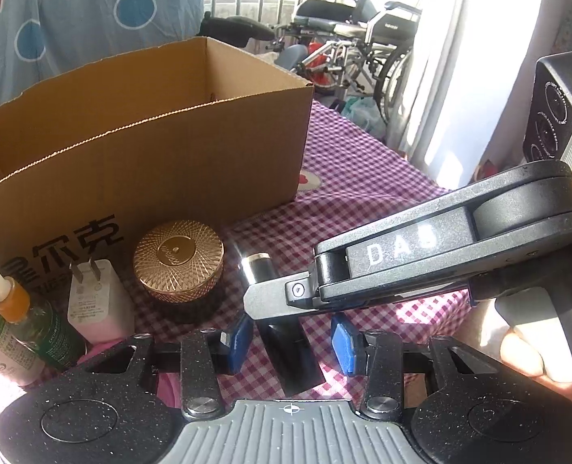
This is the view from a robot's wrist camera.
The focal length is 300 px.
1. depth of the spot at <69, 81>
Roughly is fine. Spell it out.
twenty-three centimetres
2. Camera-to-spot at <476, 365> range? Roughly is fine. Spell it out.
seven centimetres
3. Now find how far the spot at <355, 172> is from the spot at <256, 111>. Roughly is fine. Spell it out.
sixteen centimetres
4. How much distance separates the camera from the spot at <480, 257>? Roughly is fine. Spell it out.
six centimetres
